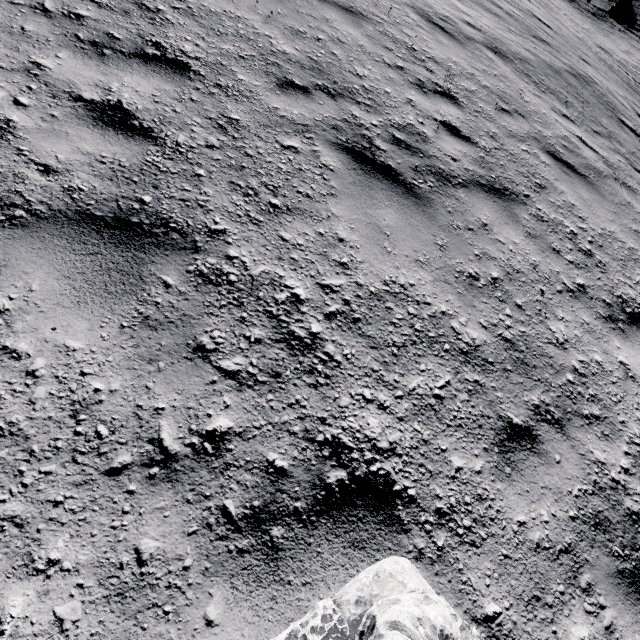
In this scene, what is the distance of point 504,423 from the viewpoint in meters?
2.35

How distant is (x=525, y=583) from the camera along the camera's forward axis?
6.06ft

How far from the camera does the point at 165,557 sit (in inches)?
56.3

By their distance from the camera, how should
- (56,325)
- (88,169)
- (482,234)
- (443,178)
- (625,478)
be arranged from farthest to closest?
(443,178) → (482,234) → (625,478) → (88,169) → (56,325)

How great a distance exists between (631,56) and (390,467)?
75640 mm

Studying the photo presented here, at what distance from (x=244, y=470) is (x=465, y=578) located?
1356mm

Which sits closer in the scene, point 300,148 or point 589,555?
point 589,555

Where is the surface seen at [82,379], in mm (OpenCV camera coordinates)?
(-1225, 307, 1650)

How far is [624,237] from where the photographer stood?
15.5 feet

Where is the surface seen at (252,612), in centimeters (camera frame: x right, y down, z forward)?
(-30, 131, 143)

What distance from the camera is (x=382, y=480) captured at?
6.18ft

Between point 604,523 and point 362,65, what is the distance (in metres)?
5.63

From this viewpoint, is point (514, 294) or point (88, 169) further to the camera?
point (514, 294)

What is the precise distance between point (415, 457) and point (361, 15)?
6917mm

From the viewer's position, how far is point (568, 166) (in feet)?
17.6

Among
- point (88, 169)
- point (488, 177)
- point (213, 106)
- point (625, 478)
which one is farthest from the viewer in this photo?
point (488, 177)

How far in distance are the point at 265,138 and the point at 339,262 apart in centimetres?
150

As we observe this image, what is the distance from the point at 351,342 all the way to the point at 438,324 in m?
0.84

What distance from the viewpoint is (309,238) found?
8.61 ft

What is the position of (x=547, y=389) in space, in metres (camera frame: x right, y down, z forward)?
(1.89, 0.58, 2.65)

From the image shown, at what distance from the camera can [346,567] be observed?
63.7 inches

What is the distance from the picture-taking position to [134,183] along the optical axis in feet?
7.65

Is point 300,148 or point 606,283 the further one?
point 606,283
